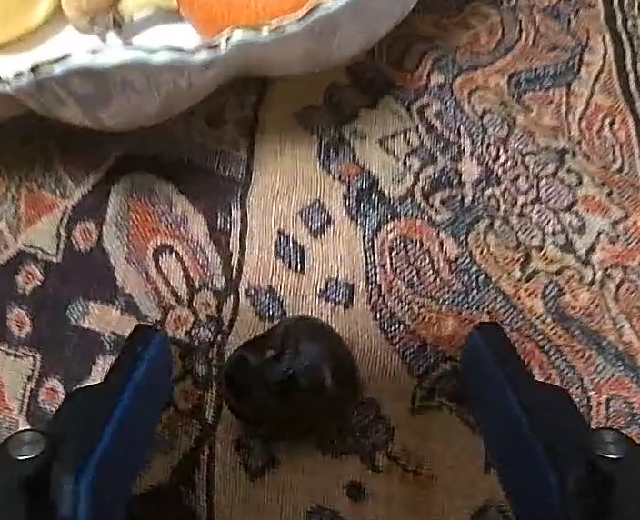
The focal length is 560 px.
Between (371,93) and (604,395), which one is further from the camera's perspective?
(371,93)

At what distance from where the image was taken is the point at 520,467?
0.272ft

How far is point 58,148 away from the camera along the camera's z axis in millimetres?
163

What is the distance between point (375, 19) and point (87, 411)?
0.098 meters

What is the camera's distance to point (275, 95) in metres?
0.170

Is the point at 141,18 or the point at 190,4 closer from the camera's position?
the point at 190,4

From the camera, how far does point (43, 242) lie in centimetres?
15.0

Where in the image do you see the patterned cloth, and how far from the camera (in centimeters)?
[535,195], 15.6 centimeters

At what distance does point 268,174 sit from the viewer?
0.158m

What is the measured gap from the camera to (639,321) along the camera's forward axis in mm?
139

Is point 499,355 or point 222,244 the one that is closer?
point 499,355

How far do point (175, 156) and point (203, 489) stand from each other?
0.308 feet

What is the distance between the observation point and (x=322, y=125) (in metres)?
0.166

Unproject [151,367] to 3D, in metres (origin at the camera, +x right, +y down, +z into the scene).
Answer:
(-0.031, 0.021, 0.101)

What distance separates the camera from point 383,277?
14.5cm

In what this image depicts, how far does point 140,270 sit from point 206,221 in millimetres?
23

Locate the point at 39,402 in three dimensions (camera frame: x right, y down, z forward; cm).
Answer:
(-7.3, 3.9, 13.2)
